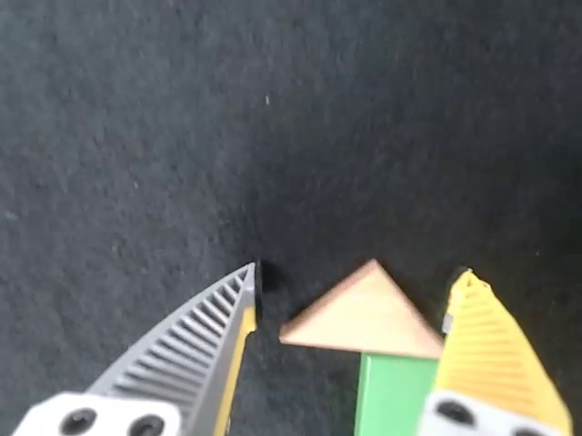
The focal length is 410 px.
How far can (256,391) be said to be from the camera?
0.393 feet

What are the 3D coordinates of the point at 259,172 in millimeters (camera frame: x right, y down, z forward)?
(-5, -10, 101)

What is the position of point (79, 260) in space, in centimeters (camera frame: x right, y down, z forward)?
(-5.4, 1.3, 11.0)

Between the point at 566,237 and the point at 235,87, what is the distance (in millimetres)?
88

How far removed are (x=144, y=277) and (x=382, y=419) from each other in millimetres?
75

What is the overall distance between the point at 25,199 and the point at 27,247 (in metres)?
0.01

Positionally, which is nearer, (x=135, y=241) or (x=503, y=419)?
(x=503, y=419)

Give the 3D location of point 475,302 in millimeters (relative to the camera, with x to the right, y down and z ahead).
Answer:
(47, 22, 100)

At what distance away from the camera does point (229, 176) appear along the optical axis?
0.334 feet

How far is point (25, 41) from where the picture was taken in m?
0.10

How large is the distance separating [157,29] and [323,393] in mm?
104

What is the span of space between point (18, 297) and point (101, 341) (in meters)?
0.03

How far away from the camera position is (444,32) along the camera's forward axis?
0.09 meters

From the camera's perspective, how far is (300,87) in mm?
95

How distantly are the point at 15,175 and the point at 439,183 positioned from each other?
0.10 meters

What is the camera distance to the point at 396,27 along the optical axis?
0.09 m

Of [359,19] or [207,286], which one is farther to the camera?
[207,286]

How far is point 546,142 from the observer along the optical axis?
96mm

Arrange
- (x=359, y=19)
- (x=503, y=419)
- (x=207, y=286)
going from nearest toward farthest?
(x=503, y=419)
(x=359, y=19)
(x=207, y=286)

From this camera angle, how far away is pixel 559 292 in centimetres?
10.6

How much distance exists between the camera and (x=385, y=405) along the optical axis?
0.11 m

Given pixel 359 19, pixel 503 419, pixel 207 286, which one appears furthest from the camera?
pixel 207 286
